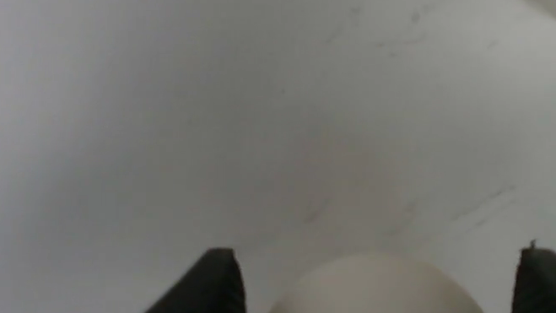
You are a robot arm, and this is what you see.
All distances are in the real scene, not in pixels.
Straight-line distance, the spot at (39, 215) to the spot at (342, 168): 0.05 m.
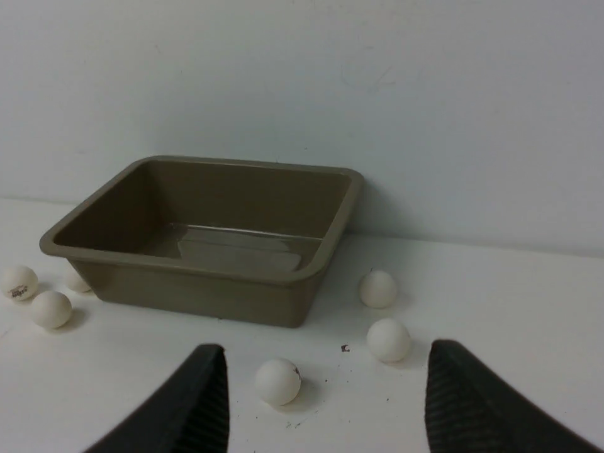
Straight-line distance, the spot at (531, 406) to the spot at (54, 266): 0.72 m.
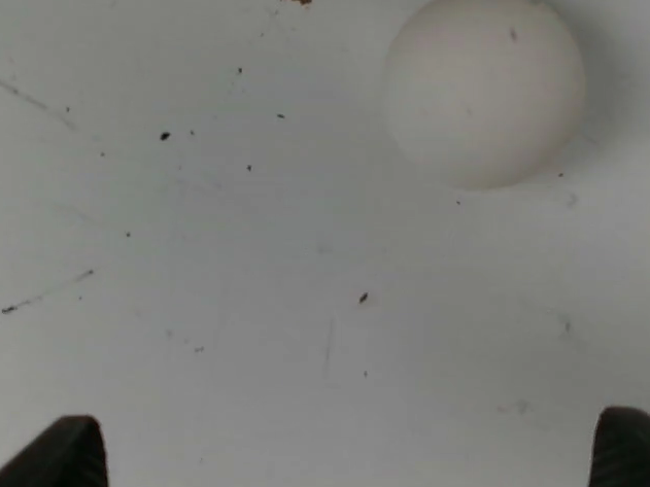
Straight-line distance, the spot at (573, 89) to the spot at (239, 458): 0.11 m.
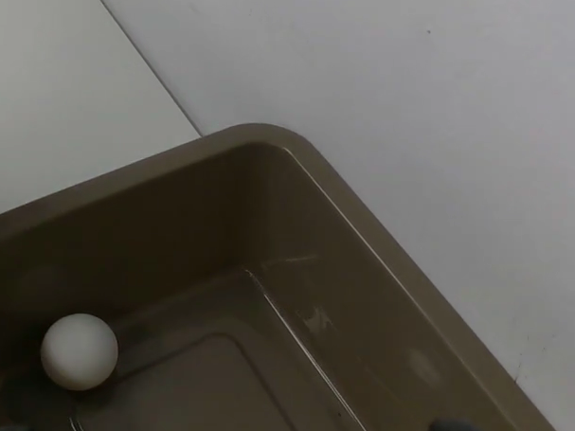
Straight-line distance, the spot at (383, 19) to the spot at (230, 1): 0.14 m.
